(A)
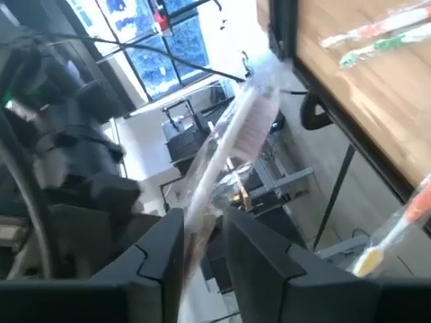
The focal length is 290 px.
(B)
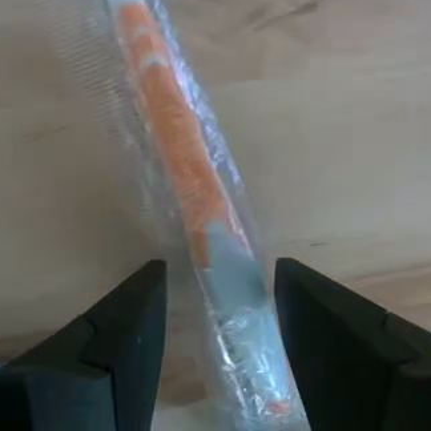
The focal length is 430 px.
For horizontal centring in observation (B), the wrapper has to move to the right.
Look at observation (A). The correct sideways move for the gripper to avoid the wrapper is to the left.
